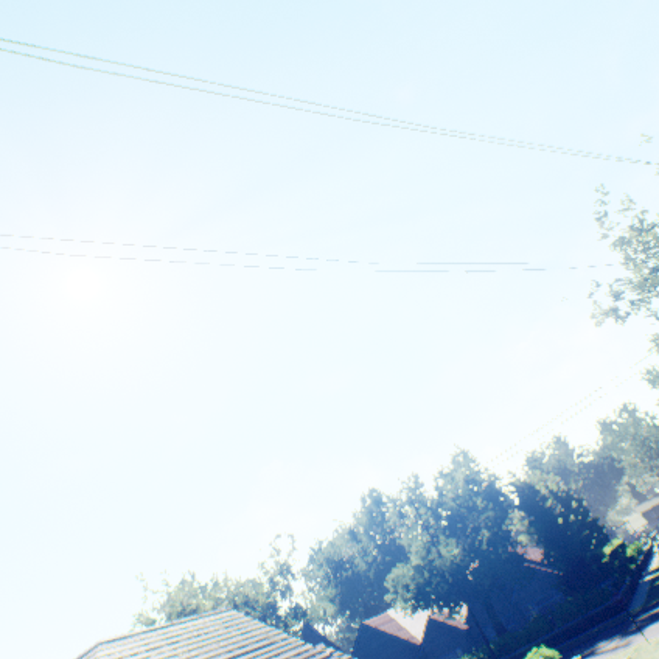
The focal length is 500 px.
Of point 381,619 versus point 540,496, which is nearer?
point 540,496

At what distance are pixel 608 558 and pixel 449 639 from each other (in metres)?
15.6

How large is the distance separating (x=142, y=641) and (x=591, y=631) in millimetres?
29543

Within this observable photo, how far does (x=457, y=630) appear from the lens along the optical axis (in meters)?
47.6

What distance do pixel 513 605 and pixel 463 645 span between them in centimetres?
566

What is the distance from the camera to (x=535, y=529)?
134 feet

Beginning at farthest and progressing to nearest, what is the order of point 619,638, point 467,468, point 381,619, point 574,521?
point 381,619 → point 574,521 → point 467,468 → point 619,638

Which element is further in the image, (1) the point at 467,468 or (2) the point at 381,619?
(2) the point at 381,619

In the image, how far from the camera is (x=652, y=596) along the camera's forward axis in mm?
33762

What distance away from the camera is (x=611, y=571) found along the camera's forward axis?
37.2 metres

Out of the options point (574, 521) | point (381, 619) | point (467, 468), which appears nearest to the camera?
point (467, 468)

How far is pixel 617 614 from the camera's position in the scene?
3423 centimetres

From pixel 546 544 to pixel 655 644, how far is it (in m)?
19.0

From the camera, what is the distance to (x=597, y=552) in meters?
38.7

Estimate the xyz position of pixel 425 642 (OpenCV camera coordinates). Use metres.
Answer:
(8.65, 28.19, 48.82)

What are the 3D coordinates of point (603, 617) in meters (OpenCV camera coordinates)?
(17.75, 18.38, 34.75)

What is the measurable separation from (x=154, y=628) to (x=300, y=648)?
15.8ft

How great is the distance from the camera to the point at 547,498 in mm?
41133

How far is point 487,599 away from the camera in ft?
126

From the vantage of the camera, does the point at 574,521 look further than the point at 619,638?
Yes

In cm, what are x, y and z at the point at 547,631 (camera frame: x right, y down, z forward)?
(1487, 2032, 3661)

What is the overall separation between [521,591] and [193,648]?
125 feet

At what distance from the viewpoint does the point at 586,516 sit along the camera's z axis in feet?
169
